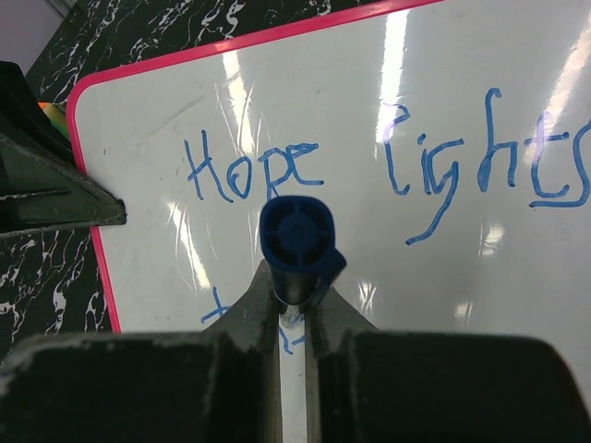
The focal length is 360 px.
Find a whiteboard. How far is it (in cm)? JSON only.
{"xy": [434, 120], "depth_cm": 17.5}
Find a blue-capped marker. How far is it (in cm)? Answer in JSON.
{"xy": [305, 260], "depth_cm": 6.6}
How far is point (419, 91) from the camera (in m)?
0.17
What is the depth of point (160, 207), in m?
0.22
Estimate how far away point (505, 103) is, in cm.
16.5
